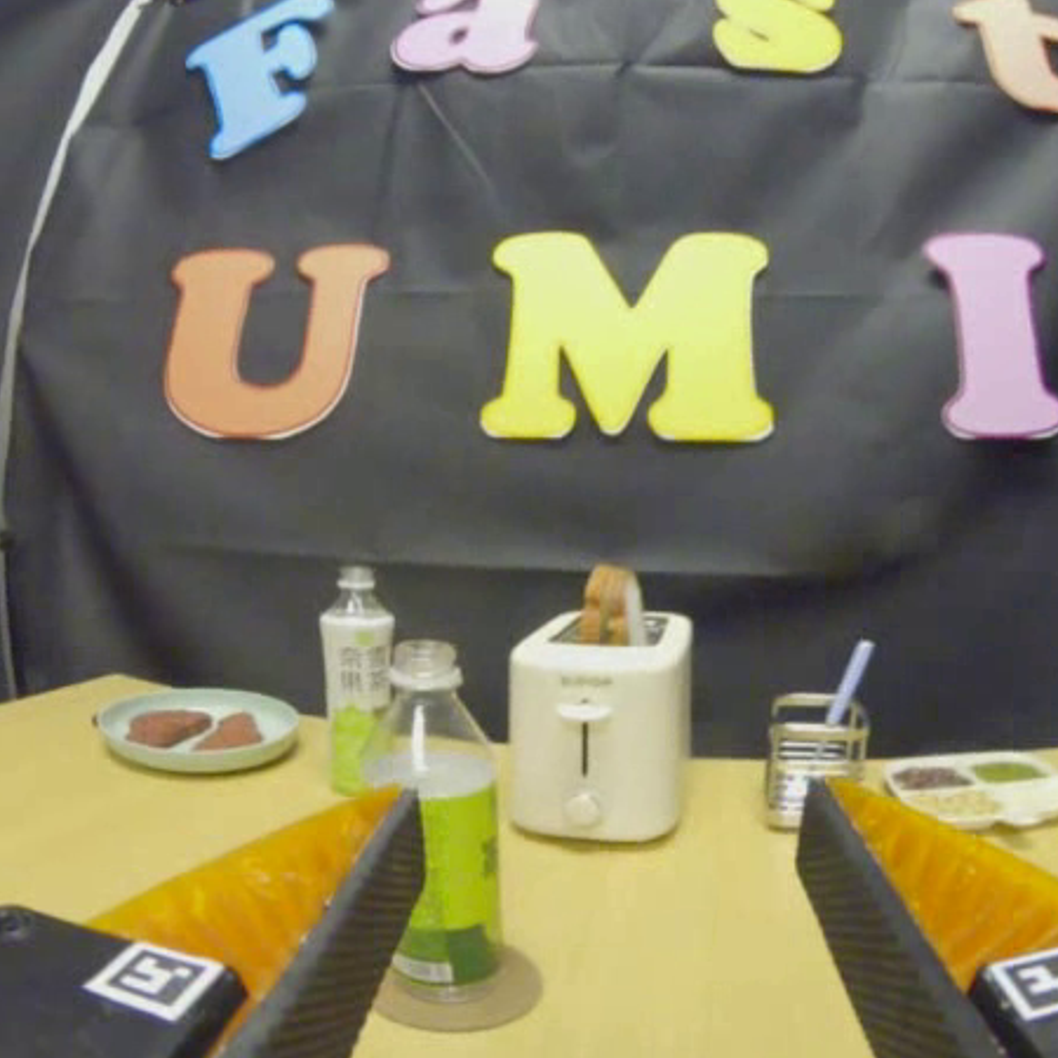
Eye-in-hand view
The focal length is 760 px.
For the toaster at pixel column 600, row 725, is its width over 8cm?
yes

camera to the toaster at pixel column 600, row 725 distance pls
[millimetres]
515mm from the camera.

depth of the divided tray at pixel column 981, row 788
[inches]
Estimated at 20.9in.

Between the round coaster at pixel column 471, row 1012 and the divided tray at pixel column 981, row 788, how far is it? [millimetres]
About 449mm, straight-line.

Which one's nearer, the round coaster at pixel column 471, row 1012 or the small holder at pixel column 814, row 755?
The round coaster, by the look of it.

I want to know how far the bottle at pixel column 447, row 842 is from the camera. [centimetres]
The depth is 28.3cm.

